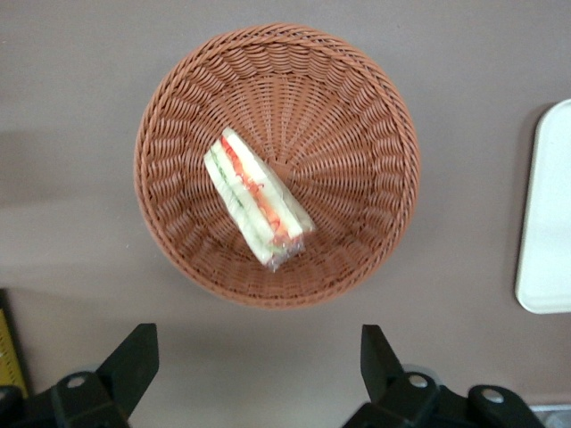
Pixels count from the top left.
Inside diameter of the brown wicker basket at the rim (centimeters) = 27.2
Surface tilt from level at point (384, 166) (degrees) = 64
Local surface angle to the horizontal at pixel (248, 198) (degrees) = 45
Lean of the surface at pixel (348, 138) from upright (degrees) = 84
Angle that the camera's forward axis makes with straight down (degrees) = 15
